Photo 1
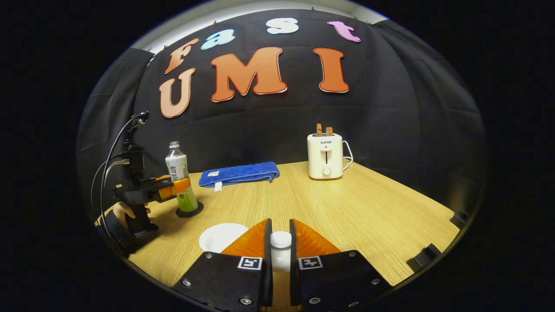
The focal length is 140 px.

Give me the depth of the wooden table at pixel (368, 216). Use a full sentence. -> From the viewpoint of this photo, the wooden table at pixel (368, 216) is 22.4 centimeters away.
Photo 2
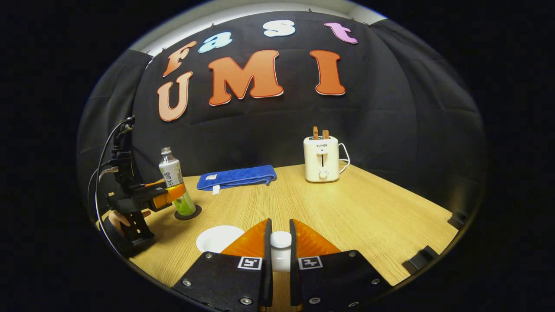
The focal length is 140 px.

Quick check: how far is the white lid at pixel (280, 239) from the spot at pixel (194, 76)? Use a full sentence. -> The segment joining the white lid at pixel (280, 239) and the spot at pixel (194, 76) has a length of 90.0 centimeters.
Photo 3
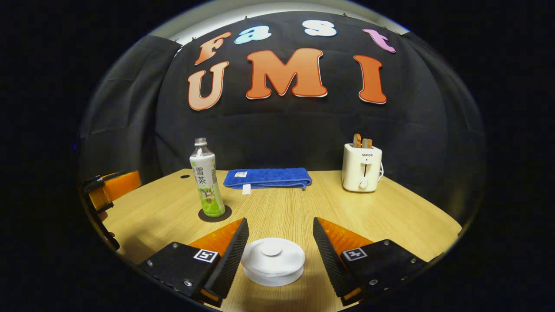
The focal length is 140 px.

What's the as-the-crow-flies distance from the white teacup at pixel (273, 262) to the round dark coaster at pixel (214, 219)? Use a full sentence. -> As the crow flies, the white teacup at pixel (273, 262) to the round dark coaster at pixel (214, 219) is 22.5 centimeters.
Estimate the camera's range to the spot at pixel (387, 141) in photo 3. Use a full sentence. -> Looking through the camera, the spot at pixel (387, 141) in photo 3 is about 54.7 centimeters away.
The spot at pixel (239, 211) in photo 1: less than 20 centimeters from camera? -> No
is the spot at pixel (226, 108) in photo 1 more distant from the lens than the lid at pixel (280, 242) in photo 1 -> Yes
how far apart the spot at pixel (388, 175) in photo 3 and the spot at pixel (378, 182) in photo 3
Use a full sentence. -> The direct distance between the spot at pixel (388, 175) in photo 3 and the spot at pixel (378, 182) in photo 3 works out to 21.4 centimeters.
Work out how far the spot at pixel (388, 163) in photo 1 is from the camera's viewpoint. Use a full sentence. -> Judging by eye, the spot at pixel (388, 163) in photo 1 is 59.6 centimeters from the camera.
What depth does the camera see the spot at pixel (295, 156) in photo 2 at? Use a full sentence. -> The spot at pixel (295, 156) in photo 2 appears at a camera distance of 70.7 centimeters.
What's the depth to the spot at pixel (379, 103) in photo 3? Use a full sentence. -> The scene depth at the spot at pixel (379, 103) in photo 3 is 49.9 centimeters.
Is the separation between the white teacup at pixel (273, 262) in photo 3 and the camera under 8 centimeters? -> No
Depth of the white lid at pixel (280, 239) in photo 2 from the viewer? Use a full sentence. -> The distance from the camera to the white lid at pixel (280, 239) in photo 2 comes out to 10.6 centimeters.
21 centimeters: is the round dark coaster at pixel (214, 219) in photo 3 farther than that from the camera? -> Yes
